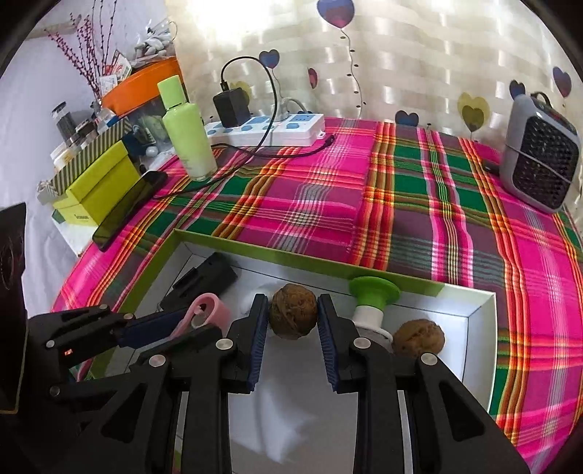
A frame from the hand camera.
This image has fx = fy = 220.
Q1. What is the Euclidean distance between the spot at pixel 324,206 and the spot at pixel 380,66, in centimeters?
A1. 29.2 cm

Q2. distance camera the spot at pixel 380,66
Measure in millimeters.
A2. 261 mm

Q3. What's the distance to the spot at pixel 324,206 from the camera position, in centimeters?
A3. 20.4 cm

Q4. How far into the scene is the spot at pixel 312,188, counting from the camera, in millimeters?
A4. 225 mm

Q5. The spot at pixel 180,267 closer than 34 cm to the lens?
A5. yes

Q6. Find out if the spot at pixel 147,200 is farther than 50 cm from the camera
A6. no

